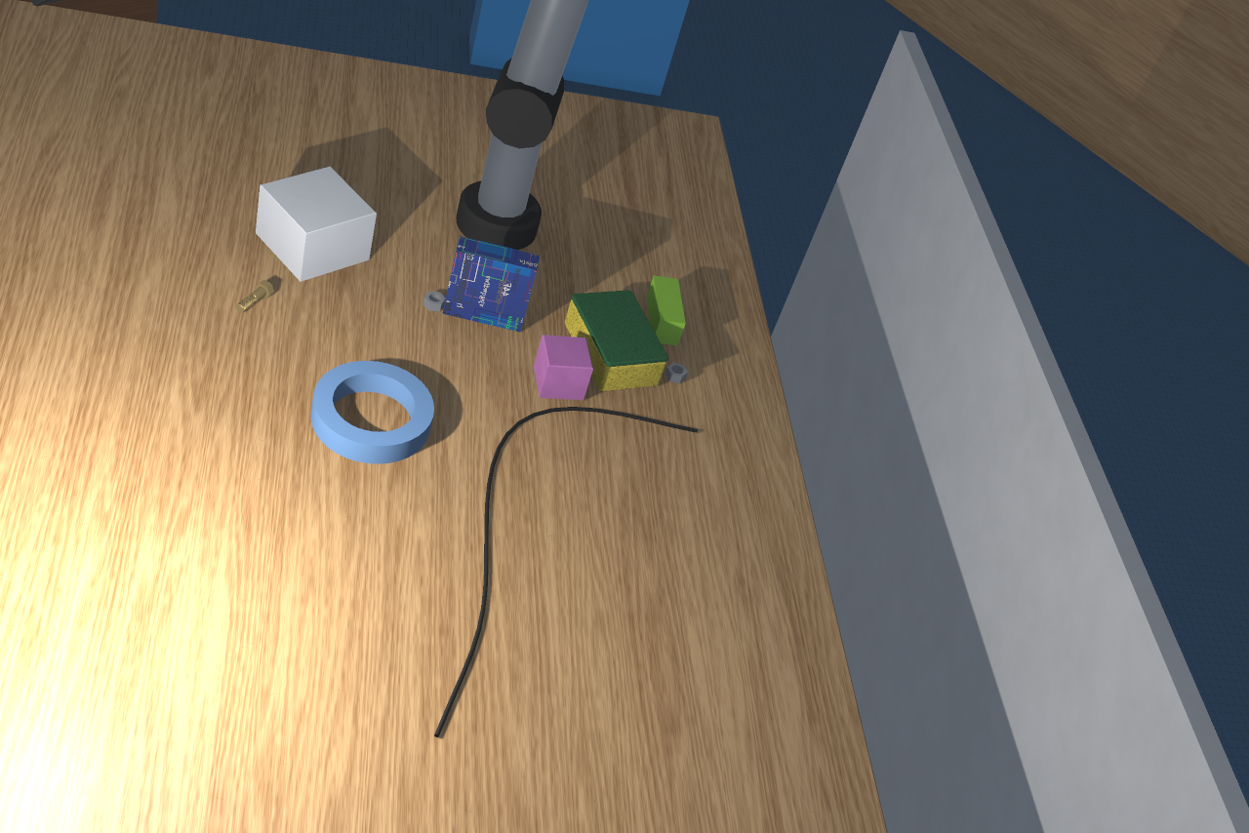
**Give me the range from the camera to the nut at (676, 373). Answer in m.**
1.53 m.

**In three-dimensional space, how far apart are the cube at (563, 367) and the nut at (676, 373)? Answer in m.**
0.15 m.

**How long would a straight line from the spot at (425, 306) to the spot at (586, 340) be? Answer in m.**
0.17 m.

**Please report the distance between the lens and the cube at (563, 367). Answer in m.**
1.43 m.

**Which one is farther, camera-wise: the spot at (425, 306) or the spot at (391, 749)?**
The spot at (425, 306).

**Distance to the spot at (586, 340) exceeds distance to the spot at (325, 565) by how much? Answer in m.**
0.25 m.

